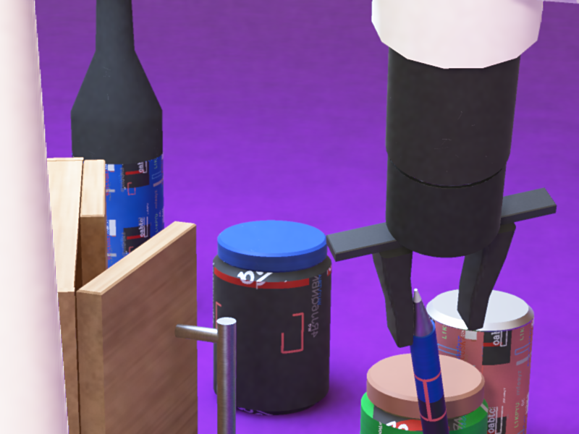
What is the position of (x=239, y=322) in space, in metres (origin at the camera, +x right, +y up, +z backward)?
(-0.036, -0.078, -1.079)

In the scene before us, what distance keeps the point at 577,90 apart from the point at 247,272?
1.222 meters

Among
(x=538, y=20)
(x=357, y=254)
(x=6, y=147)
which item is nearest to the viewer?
(x=6, y=147)

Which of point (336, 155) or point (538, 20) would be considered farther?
point (336, 155)

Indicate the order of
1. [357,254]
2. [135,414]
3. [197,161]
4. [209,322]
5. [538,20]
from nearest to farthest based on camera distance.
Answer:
[538,20]
[357,254]
[135,414]
[209,322]
[197,161]

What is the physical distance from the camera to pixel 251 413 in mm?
1103

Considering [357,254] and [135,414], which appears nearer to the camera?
[357,254]

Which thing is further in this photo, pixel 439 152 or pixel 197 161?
pixel 197 161

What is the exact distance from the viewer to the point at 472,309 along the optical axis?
0.754m

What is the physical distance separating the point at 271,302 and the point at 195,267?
0.710ft

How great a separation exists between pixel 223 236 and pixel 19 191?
0.763 meters

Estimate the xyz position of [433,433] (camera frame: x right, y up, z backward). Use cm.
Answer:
(8.0, -12.0, -81.4)

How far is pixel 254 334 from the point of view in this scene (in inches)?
42.38

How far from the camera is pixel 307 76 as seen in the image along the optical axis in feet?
7.397

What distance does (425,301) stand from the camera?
4.370ft

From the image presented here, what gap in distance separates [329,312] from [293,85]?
111.6 cm

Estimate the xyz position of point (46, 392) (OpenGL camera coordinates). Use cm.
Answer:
(-5.9, -4.2, -35.7)

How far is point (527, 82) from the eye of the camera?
222.8cm

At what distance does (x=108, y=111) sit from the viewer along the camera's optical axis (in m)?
1.192

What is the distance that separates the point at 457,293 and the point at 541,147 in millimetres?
860

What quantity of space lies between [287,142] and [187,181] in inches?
8.54

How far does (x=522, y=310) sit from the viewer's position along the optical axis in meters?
1.008

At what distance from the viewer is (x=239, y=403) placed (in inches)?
43.24
